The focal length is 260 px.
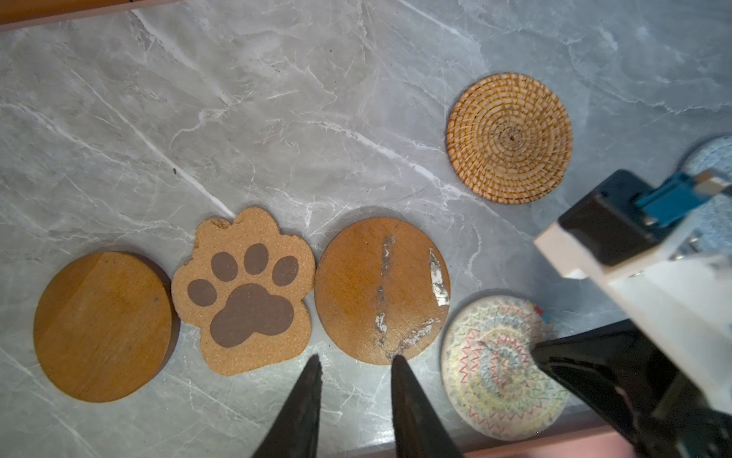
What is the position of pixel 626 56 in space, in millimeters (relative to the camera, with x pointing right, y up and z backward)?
(243, 141, -230)

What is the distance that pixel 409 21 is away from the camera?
23.2cm

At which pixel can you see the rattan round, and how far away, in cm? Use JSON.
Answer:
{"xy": [509, 138], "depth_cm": 22.3}

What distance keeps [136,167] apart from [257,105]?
116mm

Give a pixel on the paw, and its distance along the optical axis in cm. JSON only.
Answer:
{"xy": [245, 293], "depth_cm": 20.9}

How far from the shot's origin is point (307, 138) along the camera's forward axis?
0.737 ft

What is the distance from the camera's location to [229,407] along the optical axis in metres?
0.211

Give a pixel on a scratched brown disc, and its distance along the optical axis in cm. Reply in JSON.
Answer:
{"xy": [368, 285], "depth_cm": 20.6}

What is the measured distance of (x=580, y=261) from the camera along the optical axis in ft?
0.432

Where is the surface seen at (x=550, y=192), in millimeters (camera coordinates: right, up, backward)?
(169, 26, -223)

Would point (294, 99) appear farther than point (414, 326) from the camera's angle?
Yes

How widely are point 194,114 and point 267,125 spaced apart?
0.065 m

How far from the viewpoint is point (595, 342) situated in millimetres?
160

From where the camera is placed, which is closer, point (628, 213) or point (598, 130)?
point (628, 213)

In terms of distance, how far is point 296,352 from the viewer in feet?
0.679

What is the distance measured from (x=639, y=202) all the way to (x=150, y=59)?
0.355 metres

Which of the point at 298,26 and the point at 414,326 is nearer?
the point at 414,326

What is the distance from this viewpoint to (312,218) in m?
0.220

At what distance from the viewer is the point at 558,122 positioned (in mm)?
221

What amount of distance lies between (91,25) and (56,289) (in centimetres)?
21.8
